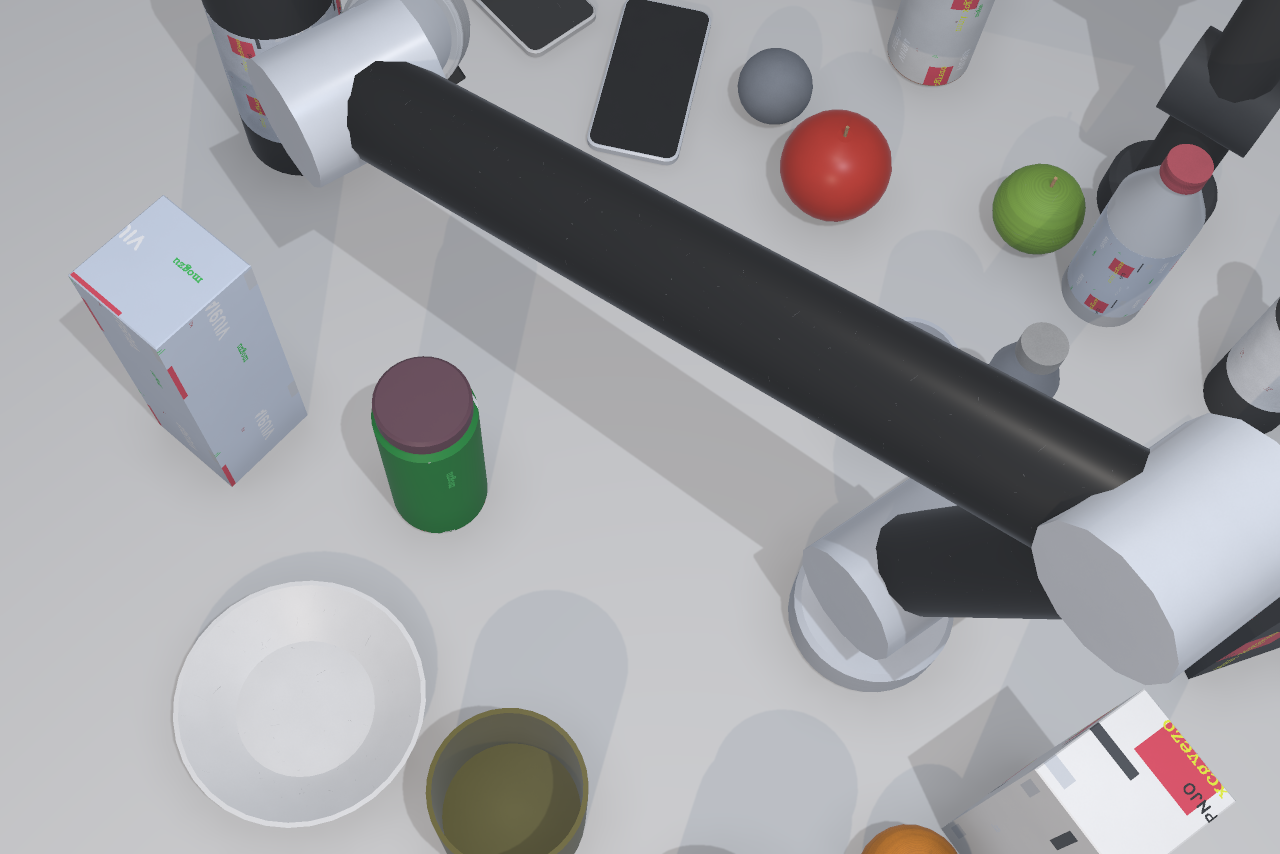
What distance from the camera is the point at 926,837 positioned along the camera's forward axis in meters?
0.85

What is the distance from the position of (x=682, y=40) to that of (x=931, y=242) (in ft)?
0.83

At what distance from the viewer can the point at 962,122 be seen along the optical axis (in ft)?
3.69

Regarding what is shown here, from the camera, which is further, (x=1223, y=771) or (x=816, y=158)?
(x=816, y=158)

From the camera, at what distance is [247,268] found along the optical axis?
810mm

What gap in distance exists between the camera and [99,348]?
3.309 feet

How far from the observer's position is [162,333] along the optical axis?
31.11 inches

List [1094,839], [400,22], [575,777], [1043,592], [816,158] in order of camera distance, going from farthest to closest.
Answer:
[816,158] → [575,777] → [400,22] → [1094,839] → [1043,592]

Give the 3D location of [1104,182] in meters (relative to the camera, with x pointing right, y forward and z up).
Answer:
(0.349, 1.084, 0.183)

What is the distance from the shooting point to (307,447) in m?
0.99

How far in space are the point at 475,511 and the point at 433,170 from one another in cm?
28.0

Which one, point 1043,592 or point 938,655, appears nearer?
point 1043,592

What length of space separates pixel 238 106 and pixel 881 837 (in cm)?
66.1

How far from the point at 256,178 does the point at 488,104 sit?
0.37 metres

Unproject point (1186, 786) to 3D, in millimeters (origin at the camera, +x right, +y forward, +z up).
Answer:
(274, 726, -181)

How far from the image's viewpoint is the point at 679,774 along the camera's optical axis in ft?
2.98

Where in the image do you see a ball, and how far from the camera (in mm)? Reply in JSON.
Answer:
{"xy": [775, 86], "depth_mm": 1068}

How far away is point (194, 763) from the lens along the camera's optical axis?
2.867 feet

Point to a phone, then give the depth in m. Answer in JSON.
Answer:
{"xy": [649, 82], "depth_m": 1.116}
